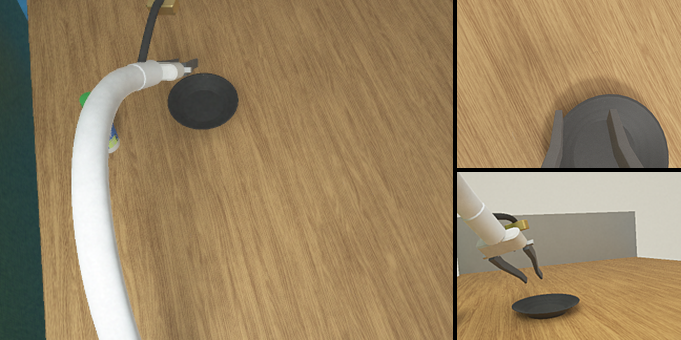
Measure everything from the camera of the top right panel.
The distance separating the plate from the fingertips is 8 centimeters.
